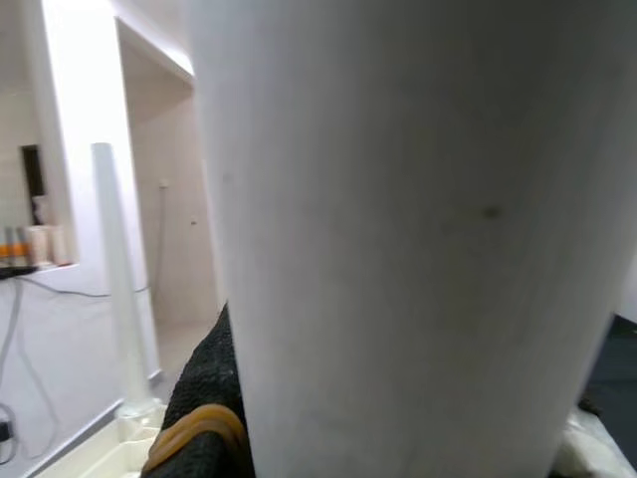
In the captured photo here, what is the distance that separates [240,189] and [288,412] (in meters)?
0.033

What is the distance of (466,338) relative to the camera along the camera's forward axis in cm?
5.0

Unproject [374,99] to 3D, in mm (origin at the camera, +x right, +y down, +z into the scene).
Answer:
(6, -14, 41)

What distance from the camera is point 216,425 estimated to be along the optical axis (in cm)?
6.5

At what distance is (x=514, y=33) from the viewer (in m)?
0.036

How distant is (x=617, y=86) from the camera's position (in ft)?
0.129

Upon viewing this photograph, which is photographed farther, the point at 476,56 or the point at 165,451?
the point at 165,451

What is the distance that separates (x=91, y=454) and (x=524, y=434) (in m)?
0.583

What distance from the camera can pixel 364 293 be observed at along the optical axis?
4.9 cm

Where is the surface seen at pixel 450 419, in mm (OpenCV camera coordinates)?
(18, 25, 56)

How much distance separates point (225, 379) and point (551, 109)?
61 mm

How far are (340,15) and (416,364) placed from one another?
42mm

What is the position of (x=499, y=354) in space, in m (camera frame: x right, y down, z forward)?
(0.023, 0.015, 0.051)

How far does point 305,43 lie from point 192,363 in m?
0.059

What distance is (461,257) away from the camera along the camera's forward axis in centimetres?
4.6

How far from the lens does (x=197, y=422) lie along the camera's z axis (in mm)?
64

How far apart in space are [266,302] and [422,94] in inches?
1.27

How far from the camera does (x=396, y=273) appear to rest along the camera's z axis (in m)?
0.047

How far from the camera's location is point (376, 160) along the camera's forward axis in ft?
0.142

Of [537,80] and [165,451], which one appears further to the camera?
[165,451]
